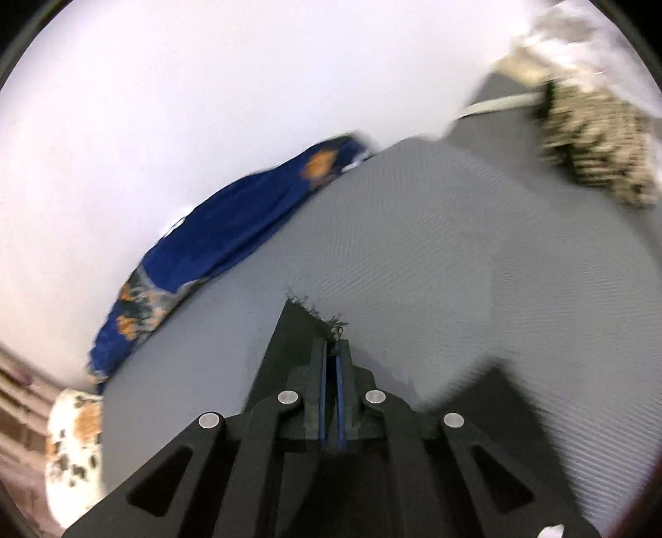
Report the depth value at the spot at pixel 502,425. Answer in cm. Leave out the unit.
14.1

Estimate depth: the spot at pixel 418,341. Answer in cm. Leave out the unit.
21.3

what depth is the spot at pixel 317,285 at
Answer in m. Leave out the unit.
0.301

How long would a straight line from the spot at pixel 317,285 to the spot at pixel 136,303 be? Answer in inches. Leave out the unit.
16.1

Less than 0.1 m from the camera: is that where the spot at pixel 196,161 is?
Nope

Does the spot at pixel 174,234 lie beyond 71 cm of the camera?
Nope

